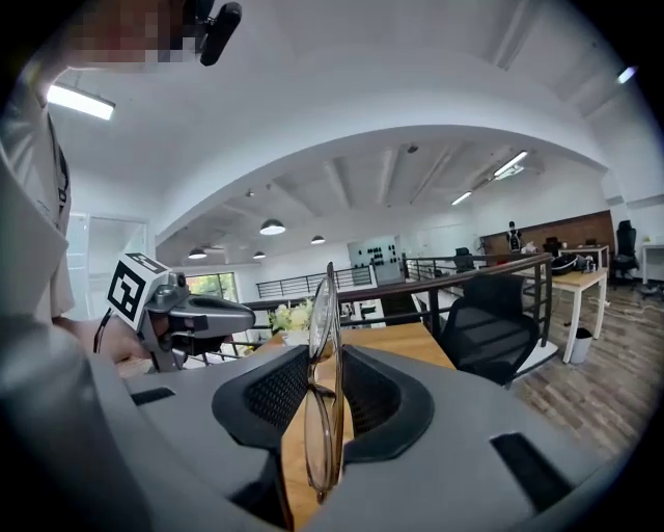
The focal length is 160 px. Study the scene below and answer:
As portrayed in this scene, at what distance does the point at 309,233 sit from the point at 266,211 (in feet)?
7.47

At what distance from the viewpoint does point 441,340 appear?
0.76 meters

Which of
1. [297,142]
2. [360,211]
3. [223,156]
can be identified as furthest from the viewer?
[360,211]

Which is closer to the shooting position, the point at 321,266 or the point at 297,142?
the point at 297,142

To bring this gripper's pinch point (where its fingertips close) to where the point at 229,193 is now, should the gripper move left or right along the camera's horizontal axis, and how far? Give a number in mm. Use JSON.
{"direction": "left", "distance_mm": 1067}

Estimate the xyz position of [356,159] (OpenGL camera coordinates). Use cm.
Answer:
(60.4, 255.3, -334.5)

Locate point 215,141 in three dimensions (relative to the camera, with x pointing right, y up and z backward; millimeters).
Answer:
(-1385, 1479, -1330)

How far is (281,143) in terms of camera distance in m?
1.13

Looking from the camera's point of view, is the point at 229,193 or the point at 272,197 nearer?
the point at 229,193

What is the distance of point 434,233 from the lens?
19.484ft

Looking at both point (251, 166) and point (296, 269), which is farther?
point (296, 269)

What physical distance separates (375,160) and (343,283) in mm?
4901

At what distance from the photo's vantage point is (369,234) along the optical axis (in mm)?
6372

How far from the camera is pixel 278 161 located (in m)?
1.16

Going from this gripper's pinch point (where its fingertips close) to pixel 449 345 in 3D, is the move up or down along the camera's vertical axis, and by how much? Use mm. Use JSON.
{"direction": "down", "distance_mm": 380}

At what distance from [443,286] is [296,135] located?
5.431 feet

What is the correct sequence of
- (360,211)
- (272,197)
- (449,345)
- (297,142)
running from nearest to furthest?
(449,345)
(297,142)
(272,197)
(360,211)

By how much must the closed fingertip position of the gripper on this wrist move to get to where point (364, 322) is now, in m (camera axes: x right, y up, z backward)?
(0.253, -0.367, -1.001)

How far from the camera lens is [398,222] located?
619.7 centimetres

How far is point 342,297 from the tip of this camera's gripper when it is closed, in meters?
1.03

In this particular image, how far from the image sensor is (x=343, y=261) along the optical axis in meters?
6.72

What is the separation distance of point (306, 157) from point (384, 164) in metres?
3.37

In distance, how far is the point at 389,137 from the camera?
40.81 inches

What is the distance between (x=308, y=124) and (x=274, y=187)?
2826 millimetres

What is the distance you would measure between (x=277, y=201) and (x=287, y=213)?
976 mm

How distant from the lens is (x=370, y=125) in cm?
97.0

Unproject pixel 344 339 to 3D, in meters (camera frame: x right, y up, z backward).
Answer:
(0.081, -0.437, -0.882)
